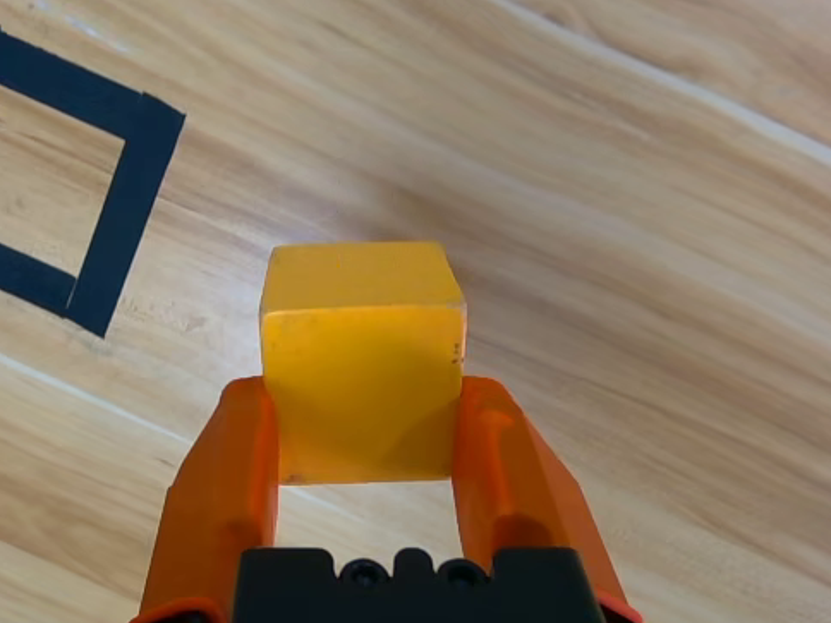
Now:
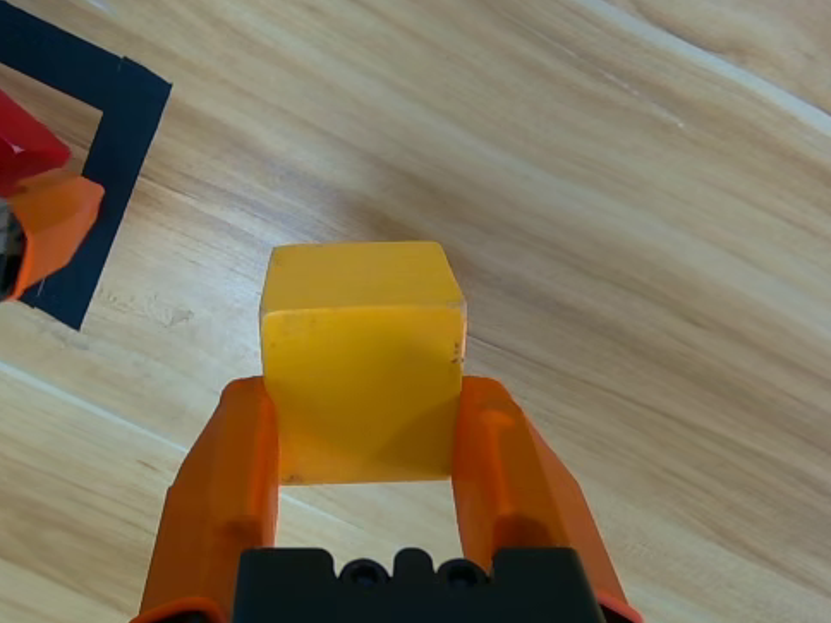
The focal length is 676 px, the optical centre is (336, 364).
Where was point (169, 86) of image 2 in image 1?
[183, 116]
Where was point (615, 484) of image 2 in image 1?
[603, 473]
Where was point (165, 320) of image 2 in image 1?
[181, 326]
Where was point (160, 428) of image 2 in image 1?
[178, 427]
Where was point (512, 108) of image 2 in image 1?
[490, 126]
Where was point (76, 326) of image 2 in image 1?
[101, 334]
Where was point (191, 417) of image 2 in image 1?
[202, 417]
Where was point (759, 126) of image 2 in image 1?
[716, 135]
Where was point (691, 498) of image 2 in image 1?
[675, 485]
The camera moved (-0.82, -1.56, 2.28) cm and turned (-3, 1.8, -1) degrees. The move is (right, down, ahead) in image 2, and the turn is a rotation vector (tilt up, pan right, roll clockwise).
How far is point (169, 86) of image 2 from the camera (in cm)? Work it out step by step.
In image 1: (183, 116)
Lens distortion: small
Without the rotation = (183, 116) rotated by (3, -1.8, 1) degrees = (162, 70)
Shift in y = 70 − 86 = -16 px
Pixels from centre = 70 − 364 = -294 px
Depth = (focal length × move down − pixels from centre × move ahead) / shift = (676 × (-1.56) − (-294) × 2.28) / (-16) = (-1054.56 − (-670.32)) / (-16) = -384.24 / (-16) = 24.0 cm
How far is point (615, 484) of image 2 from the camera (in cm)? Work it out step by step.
In image 1: (603, 473)
Lens distortion: small
Without the rotation = (603, 473) rotated by (3, -1.8, 1) degrees = (575, 440)
Shift in y = 440 − 484 = -44 px
Pixels from centre = 440 − 364 = 76 px
Depth = (focal length × move down − pixels from centre × move ahead) / shift = (676 × (-1.56) − 76 × 2.28) / (-44) = (-1054.56 − 173.28) / (-44) = -1227.84 / (-44) = 27.9 cm
